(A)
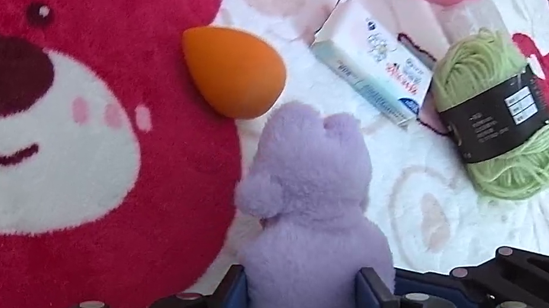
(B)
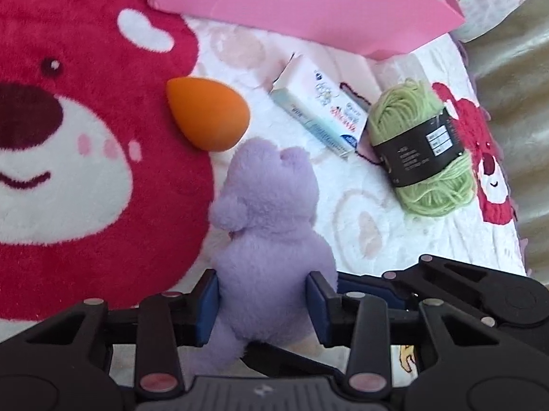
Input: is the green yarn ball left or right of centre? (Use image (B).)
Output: right
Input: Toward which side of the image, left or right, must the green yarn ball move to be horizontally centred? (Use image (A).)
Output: left
